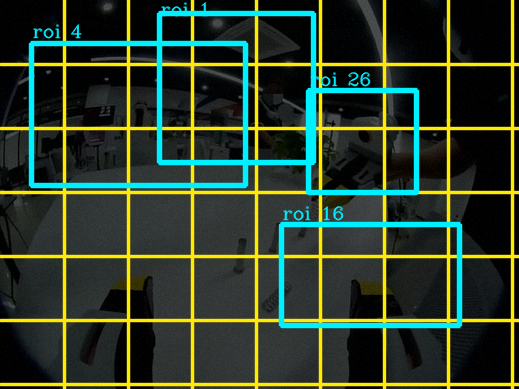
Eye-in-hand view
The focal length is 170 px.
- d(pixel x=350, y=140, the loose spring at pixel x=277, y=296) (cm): 27.3
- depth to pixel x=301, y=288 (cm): 22.4
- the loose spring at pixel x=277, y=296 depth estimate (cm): 20.3
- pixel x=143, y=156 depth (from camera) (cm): 95.2
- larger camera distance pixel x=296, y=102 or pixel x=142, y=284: pixel x=296, y=102
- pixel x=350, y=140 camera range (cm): 25.0
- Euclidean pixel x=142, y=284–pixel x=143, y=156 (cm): 116.9
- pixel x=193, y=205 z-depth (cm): 45.3
